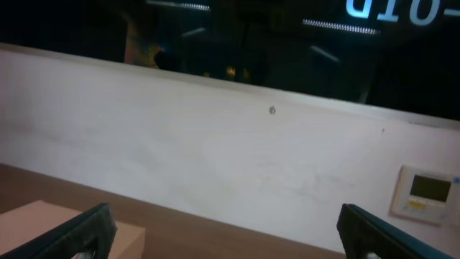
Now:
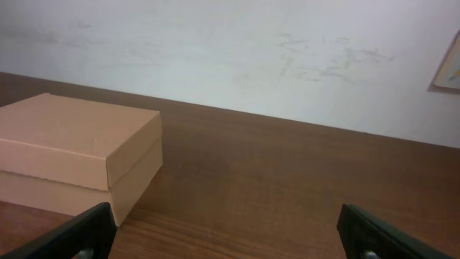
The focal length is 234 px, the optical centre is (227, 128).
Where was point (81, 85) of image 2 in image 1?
[69, 182]
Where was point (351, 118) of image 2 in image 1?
[323, 236]
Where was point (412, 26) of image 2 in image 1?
[363, 161]
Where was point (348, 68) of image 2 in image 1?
[317, 190]
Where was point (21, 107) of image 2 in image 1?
[16, 218]
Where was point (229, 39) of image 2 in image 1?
[215, 156]
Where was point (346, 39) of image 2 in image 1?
[313, 165]
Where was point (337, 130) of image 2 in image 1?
[311, 248]
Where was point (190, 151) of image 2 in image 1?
out of view
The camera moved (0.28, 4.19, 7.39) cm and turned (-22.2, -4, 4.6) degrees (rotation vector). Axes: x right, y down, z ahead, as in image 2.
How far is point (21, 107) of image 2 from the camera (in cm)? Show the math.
Same point in image 1: (16, 218)
Lens distortion: small
Corrected for the turn = (16, 218) rotated by (22.2, 4, -4.6) degrees = (61, 135)
Disparity in x = 61 - 21 = 40 px
Pixels from centre = 61 - 227 = -166 px
Depth = (focal length * move right - pixels from centre * move ahead) / disparity = (234 * 0.28 - (-166) * 7.39) / 40 = (65.52 - (-1226.74)) / 40 = 1292.26 / 40 = 32.3 cm
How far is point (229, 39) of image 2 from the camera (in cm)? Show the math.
Same point in image 1: (215, 156)
Lens distortion: small
Corrected for the turn = (215, 156) rotated by (22.2, 4, -4.6) degrees = (230, 64)
Disparity in y = 64 - 39 = 25 px
Pixels from centre = 64 - 128 = -64 px
Depth = (focal length * move down - pixels from centre * move ahead) / disparity = (234 * 4.19 - (-64) * 7.39) / 25 = (980.46 - (-472.96)) / 25 = 1453.42 / 25 = 58.1 cm
